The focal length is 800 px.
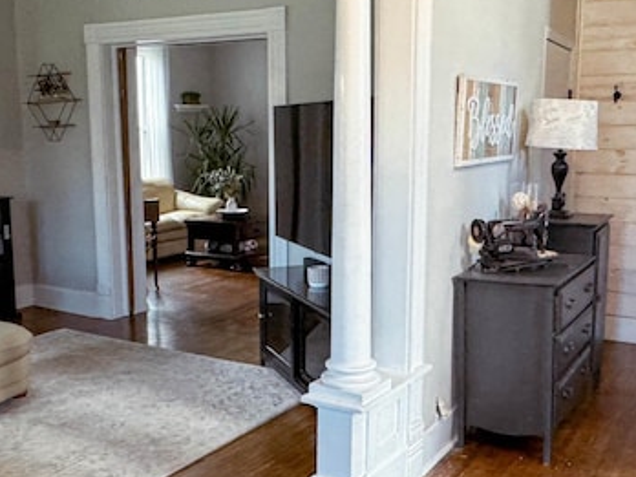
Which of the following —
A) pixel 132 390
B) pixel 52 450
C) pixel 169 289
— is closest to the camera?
pixel 52 450

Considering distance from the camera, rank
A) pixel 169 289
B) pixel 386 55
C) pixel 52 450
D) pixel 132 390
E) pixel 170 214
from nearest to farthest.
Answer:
pixel 386 55 → pixel 52 450 → pixel 132 390 → pixel 169 289 → pixel 170 214

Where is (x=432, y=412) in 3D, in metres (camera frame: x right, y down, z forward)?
(0.49, 0.74, 3.34)

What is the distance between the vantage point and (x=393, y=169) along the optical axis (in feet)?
9.70

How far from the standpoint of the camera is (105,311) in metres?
5.91

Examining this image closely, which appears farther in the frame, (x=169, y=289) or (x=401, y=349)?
(x=169, y=289)

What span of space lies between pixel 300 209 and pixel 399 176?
1.32 metres

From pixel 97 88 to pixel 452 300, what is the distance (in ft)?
11.1

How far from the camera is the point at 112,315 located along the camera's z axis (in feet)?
19.3

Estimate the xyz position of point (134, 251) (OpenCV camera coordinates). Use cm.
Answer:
(-140, 10, 607)

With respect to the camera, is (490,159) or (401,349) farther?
(490,159)

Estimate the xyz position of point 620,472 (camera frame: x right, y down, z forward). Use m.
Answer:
(1.27, 0.98, 3.28)

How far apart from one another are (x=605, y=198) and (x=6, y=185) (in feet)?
14.2

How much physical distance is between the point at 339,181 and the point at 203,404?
1.76 m

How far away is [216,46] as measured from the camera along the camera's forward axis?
9607 millimetres

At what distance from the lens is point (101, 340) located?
5277mm

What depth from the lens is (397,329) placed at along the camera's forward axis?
3.05 m

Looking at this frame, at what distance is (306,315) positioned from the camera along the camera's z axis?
4139 millimetres

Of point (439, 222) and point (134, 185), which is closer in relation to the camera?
point (439, 222)

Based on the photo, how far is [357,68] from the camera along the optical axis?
2.73m

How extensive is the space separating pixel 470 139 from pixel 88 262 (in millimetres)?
3542

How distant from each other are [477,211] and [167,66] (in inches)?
249

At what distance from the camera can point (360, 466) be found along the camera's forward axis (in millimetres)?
2800
